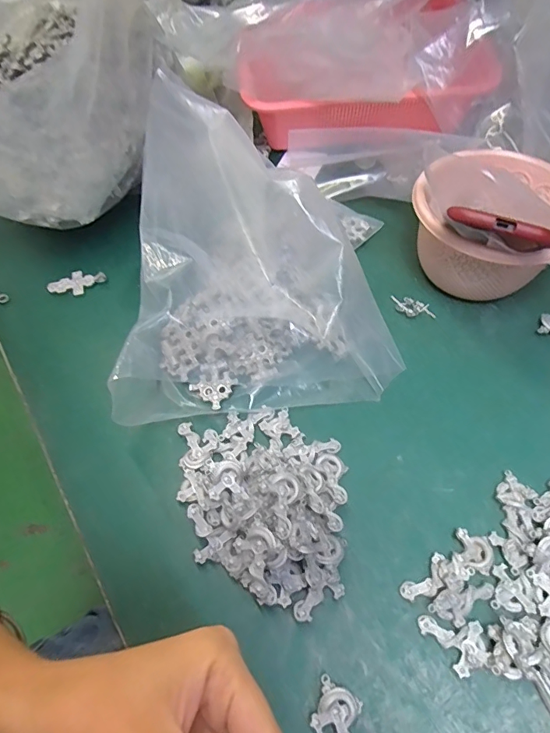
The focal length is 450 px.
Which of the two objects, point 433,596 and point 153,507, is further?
point 153,507

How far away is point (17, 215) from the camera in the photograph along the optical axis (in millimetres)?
456

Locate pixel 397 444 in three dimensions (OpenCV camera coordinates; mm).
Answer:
(102, 65, 380)

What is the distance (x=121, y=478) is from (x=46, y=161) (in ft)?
1.12

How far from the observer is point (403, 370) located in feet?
1.36

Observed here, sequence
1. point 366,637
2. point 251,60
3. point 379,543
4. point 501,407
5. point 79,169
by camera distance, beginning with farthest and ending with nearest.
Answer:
point 251,60 → point 79,169 → point 501,407 → point 379,543 → point 366,637

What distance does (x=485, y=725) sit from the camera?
27.3cm

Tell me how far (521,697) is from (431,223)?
1.159 feet

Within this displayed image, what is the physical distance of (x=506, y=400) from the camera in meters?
0.40

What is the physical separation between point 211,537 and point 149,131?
0.36m

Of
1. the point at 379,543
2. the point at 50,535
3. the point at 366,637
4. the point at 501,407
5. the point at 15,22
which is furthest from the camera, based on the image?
the point at 50,535

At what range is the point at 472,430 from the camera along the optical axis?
0.38 m

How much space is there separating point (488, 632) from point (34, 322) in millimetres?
475

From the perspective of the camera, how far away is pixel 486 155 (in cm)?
45.5

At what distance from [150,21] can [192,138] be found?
19.4 centimetres

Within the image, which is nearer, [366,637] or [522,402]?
[366,637]

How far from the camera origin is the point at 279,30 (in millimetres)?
474

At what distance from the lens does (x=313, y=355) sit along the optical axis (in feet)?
1.39

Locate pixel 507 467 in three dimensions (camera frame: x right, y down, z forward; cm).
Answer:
(18.4, 8.1, 36.3)

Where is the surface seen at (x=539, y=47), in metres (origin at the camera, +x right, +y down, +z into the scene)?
(0.220, -0.265, 0.391)

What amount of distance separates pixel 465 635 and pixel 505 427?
170mm

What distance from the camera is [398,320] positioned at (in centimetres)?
45.1
